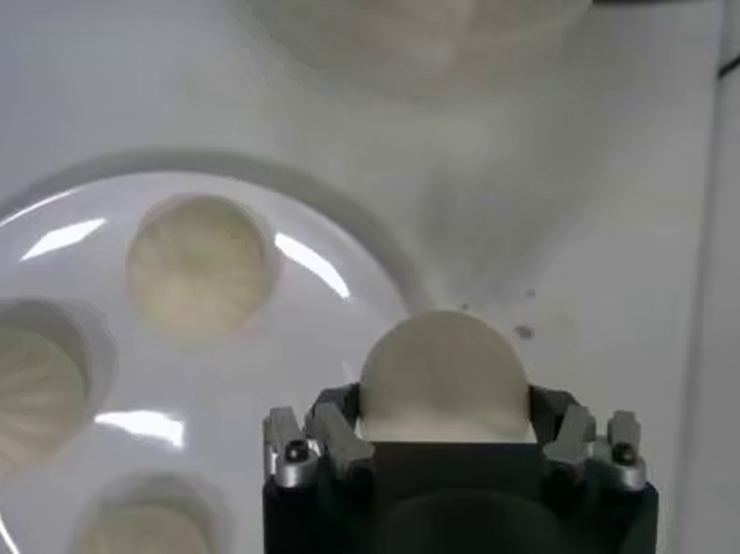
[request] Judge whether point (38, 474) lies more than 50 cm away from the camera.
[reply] No.
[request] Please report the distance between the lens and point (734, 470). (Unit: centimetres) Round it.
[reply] 33 cm.
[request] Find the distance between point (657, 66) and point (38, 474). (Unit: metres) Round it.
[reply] 0.53 m.
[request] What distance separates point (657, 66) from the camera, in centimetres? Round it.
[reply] 40 cm.
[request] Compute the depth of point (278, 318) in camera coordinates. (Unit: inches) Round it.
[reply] 13 in.
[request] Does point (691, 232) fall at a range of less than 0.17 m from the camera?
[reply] No.
